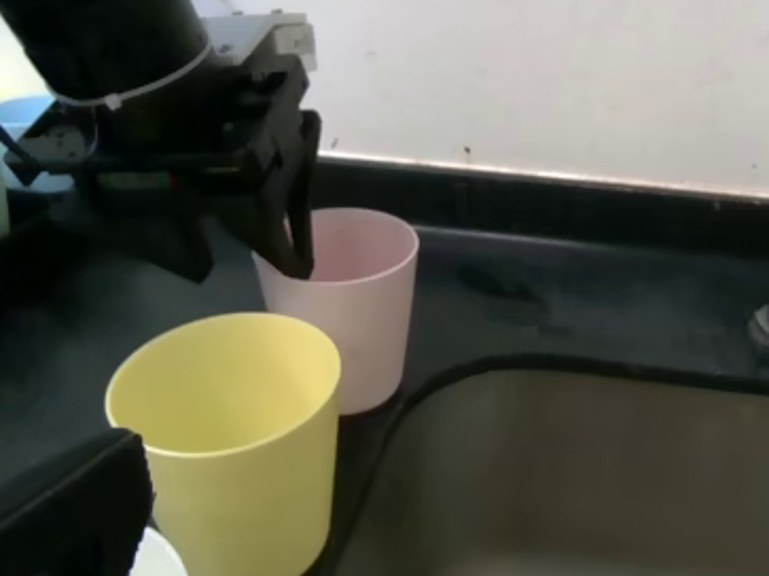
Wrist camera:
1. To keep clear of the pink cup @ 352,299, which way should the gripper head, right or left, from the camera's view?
right
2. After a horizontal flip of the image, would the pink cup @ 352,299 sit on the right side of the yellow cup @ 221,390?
no
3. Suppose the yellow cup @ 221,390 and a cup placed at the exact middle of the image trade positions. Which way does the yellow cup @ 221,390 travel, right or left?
right
